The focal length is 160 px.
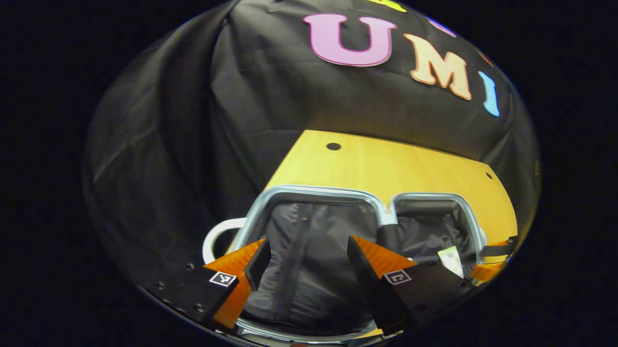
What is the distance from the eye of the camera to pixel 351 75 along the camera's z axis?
1.376ft

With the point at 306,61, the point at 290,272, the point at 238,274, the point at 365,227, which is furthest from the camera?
the point at 306,61

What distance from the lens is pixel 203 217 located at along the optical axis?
0.515m

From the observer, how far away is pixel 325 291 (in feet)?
0.528

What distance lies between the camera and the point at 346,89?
469 millimetres

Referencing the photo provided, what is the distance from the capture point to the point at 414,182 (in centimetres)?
39.0

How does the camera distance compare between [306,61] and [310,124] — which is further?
[310,124]

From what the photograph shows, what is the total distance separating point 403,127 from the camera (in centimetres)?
52.6

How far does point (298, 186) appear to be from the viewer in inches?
11.45

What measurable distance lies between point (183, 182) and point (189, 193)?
5.4 cm

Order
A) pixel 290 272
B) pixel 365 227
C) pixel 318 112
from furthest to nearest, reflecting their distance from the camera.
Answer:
pixel 318 112
pixel 365 227
pixel 290 272

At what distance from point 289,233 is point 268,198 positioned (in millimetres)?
82

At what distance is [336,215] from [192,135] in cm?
55.2

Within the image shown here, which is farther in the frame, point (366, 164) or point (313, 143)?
point (313, 143)

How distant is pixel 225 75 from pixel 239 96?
139 millimetres

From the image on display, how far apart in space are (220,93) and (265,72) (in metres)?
0.211

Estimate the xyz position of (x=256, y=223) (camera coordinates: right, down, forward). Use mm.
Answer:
(-88, 89, 235)

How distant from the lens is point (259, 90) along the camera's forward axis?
0.528 m

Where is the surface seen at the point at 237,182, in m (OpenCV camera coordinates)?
(-0.366, 0.037, 0.734)

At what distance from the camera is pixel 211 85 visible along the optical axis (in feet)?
1.422

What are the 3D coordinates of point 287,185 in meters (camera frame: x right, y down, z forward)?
(-0.040, 0.020, 0.292)

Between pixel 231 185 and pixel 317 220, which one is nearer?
pixel 317 220

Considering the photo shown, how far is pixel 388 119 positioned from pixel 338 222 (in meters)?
0.511
